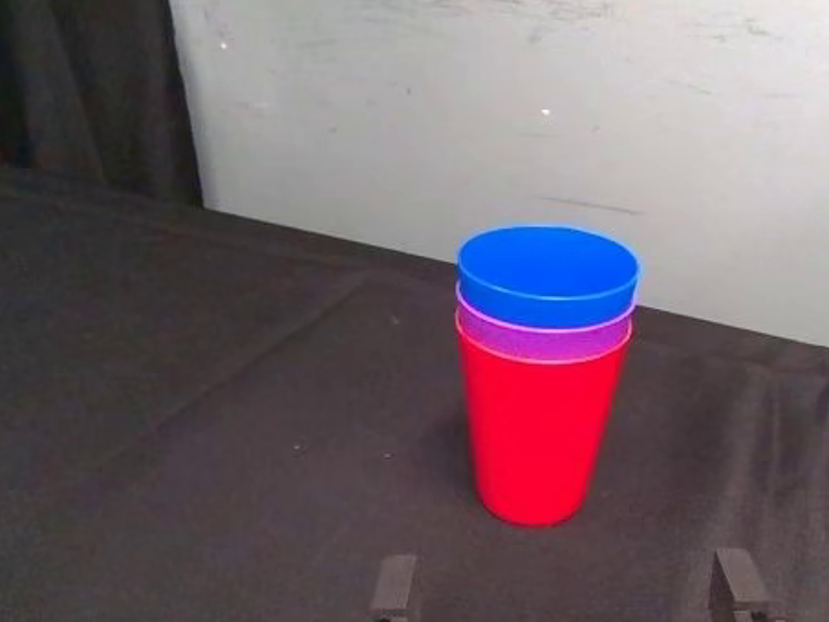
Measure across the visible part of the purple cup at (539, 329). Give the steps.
Real size ≈ 5.7 cm
Opposite edges: (460, 322), (626, 337)
Size in pixels = √((626 − 460)² + (337 − 322)²) = 167 px
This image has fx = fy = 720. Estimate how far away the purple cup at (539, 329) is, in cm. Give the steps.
Depth = focal length × real size ÷ size in pixels = 720 × 5.7 ÷ 167 = 24.6 cm
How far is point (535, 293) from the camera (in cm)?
28.6
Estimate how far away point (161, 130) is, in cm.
83.4
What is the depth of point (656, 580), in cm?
26.4
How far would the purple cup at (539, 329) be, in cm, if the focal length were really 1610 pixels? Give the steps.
Depth = focal length × real size ÷ size in pixels = 1610 × 5.7 ÷ 167 = 55.0 cm
